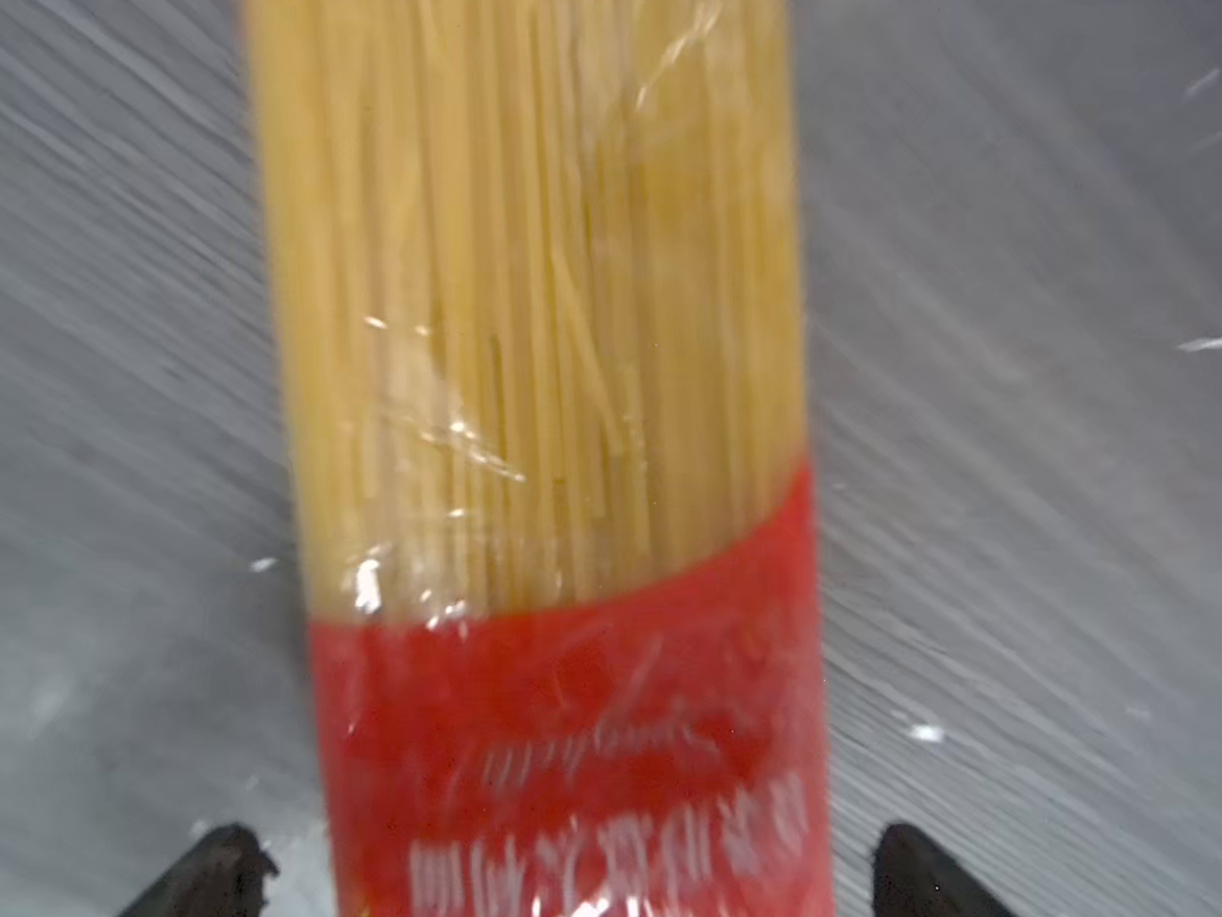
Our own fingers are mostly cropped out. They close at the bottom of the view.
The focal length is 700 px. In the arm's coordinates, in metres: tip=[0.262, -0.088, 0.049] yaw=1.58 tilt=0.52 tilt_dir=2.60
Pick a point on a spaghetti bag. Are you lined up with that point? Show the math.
Spaghetti bag: pixel (520, 38)
Spot straight below the gripper: (542, 868)
Error right in the picture ≈ -0.003 m
Error up in the picture ≈ 0.103 m
Picture right, in the arm's axes = (cos(yaw), sin(yaw)) = (cos(1.58), sin(1.58)) = (-0.009, 1.000)
Picture up, in the arm's axes = (-sin(yaw), cos(yaw)) = (-1.000, -0.009)
Move = error right * picture right + error up * picture up = -0.003 * (-0.009, 1.000) + 0.103 * (-1.000, -0.009) = (-0.103, -0.004) m
Target = tip + move = (0.262, -0.088) + (-0.103, -0.004) = (0.159, -0.092) m
Distance to move = sqrt((-0.103)^2 + (-0.004)^2) = 0.103 m
Lined up (within 0.02 m)? 0.103 >= 0.02, so no
